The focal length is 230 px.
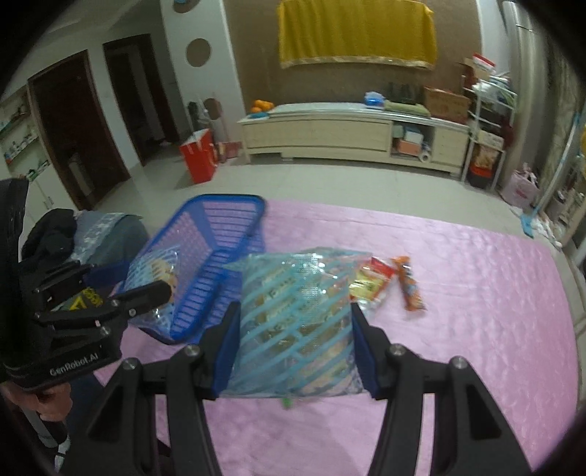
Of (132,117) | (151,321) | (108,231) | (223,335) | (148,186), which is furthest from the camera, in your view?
(132,117)

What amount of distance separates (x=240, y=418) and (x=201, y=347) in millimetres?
262

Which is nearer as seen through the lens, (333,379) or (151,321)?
(333,379)

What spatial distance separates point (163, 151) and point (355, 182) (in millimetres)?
2929

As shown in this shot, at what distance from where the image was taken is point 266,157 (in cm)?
177.4

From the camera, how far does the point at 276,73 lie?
4.671ft

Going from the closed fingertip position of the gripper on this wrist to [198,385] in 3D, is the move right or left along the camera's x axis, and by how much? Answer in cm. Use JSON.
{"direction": "left", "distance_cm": 3.2}

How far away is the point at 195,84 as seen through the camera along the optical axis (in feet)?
5.074

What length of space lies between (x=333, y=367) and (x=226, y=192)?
1.555 metres

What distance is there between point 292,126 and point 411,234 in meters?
1.330

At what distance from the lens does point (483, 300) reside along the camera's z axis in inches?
11.65

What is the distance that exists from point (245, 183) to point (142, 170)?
193.5cm

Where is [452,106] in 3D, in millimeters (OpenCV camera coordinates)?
(1068, -958, 987)

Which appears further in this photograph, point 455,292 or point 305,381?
point 455,292

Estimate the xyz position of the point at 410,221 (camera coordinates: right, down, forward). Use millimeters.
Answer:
(262, -61, 455)

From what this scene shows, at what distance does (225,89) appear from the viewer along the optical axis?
5.178 ft

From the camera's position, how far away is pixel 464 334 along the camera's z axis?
0.267 meters

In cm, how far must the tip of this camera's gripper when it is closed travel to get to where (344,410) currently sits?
21.7

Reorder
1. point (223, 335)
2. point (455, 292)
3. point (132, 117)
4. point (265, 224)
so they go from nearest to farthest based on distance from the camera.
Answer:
1. point (223, 335)
2. point (455, 292)
3. point (265, 224)
4. point (132, 117)

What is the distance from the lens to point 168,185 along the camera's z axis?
1776mm

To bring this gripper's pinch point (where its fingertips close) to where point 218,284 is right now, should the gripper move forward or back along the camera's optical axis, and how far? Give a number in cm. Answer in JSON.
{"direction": "forward", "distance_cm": 12.3}

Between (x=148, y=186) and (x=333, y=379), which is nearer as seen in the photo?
(x=333, y=379)

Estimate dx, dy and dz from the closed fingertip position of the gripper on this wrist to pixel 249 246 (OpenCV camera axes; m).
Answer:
(-0.064, -0.040, 0.188)

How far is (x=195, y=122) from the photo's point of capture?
176.0 cm

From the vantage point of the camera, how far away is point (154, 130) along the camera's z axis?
2.956 m

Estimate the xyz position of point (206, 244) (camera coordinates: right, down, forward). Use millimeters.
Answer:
(-186, -10, 452)

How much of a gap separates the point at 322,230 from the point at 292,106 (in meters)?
1.477
